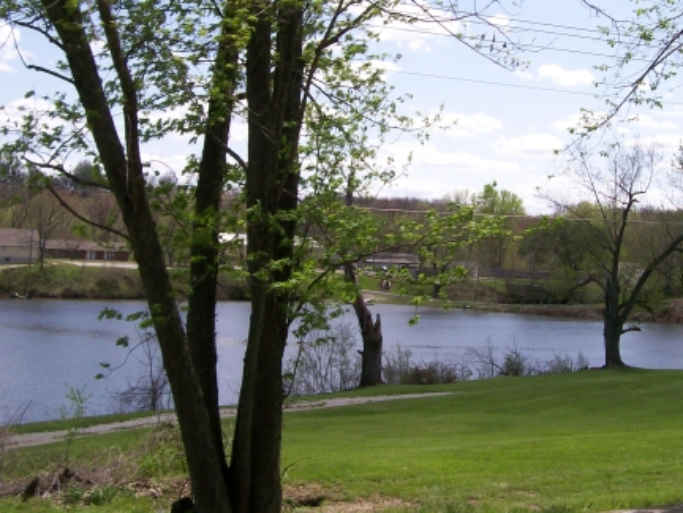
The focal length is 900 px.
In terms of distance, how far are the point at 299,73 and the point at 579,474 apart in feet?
22.6

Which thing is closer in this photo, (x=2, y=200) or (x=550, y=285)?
(x=2, y=200)

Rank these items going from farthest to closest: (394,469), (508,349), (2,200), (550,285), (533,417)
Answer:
(550,285)
(508,349)
(533,417)
(394,469)
(2,200)

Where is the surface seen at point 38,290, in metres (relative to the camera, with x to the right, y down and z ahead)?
(-19.34, 2.17, 58.30)

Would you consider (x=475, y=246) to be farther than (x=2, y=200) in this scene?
Yes

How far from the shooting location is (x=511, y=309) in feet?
184

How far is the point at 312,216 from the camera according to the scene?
7880mm

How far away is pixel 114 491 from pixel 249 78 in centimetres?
584

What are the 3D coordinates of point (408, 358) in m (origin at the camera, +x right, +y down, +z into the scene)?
(2.76, 4.18, 36.76)

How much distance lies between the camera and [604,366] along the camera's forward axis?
119ft

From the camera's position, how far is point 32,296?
2311 inches

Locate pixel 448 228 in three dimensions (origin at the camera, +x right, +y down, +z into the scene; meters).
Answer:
(0.93, -0.24, 7.84)

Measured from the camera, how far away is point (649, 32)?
870 cm

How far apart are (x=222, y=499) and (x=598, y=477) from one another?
5.77m

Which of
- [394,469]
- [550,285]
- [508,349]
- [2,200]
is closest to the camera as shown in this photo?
[2,200]

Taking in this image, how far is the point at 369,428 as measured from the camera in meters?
20.6

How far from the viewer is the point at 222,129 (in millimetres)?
8395

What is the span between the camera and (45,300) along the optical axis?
57840 millimetres

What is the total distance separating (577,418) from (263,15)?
1674 centimetres

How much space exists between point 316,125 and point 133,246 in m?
2.33

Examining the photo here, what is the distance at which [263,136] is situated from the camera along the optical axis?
26.6 feet

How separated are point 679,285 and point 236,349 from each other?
25791mm

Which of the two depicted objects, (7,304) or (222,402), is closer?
(222,402)
